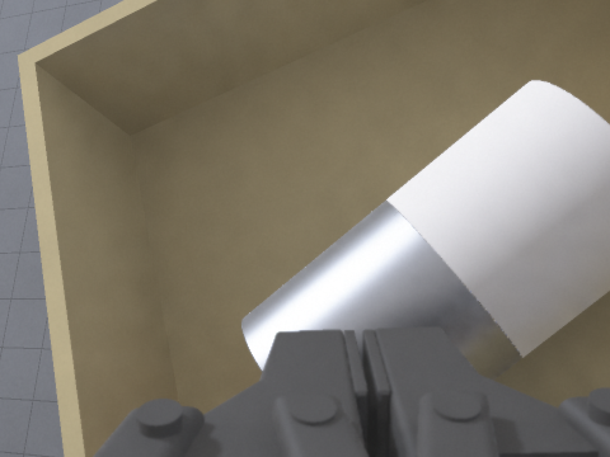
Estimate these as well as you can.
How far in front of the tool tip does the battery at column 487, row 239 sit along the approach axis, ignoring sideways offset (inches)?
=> 0.6 inches
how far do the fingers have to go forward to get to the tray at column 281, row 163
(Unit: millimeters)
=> 71 millimeters
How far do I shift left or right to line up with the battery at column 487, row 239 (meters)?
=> right by 0.019 meters
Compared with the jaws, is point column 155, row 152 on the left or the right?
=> left
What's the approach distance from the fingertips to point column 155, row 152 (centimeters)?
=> 8.5 centimeters
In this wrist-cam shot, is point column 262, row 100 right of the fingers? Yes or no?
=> no
